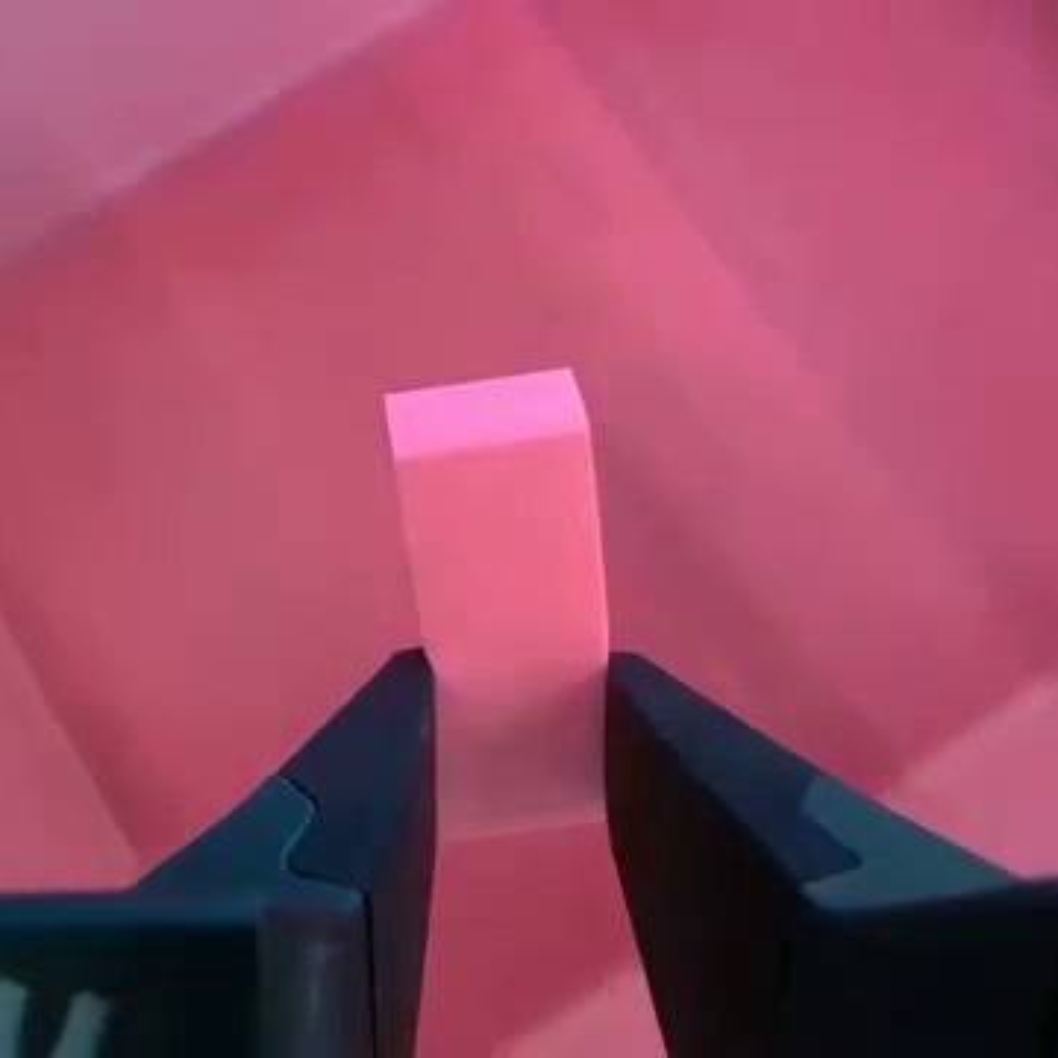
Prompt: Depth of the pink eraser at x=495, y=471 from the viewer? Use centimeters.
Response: 9 cm

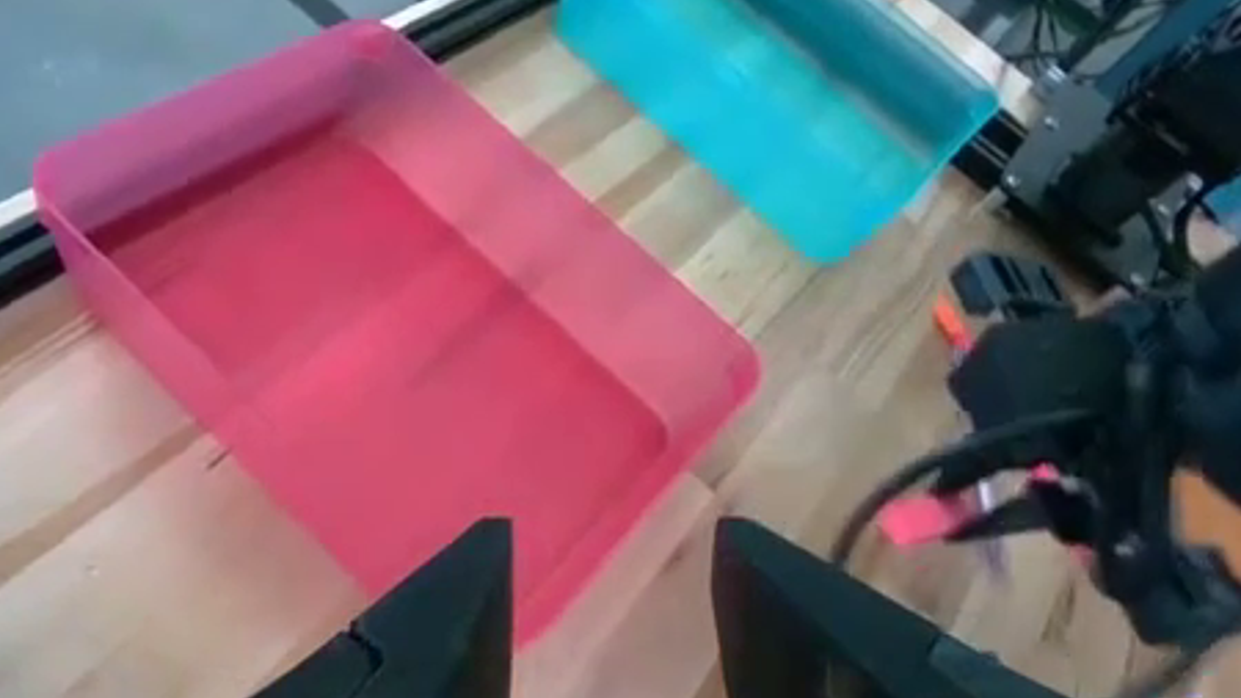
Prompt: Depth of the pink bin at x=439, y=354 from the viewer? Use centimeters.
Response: 42 cm

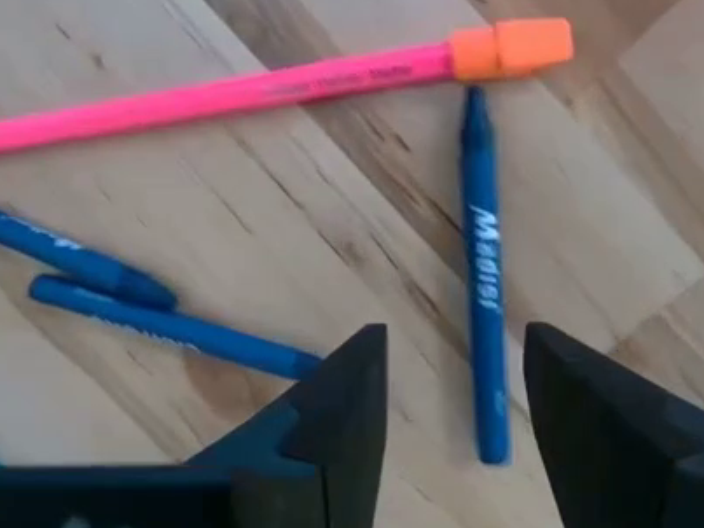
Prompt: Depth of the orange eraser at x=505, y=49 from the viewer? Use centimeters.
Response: 12 cm

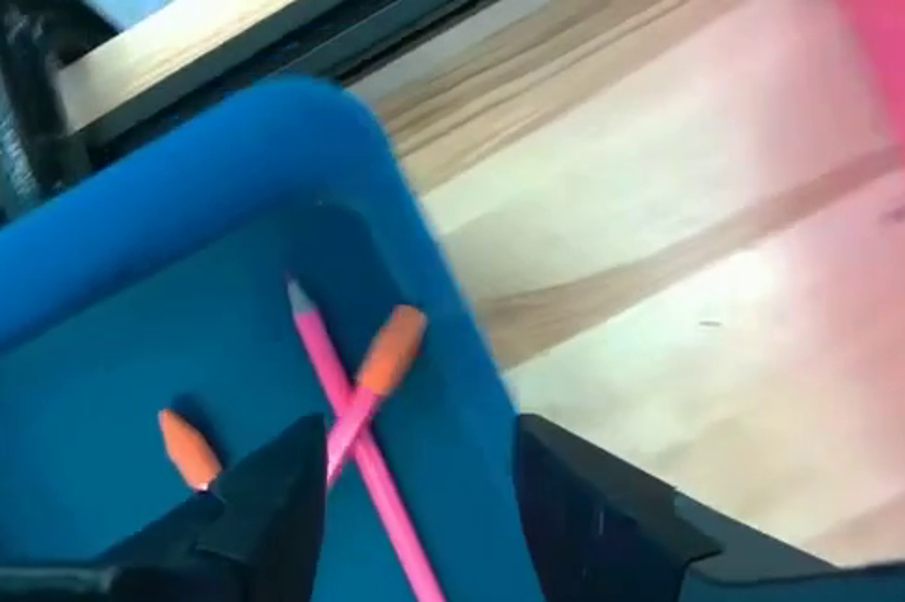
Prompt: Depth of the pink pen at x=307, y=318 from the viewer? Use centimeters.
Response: 18 cm

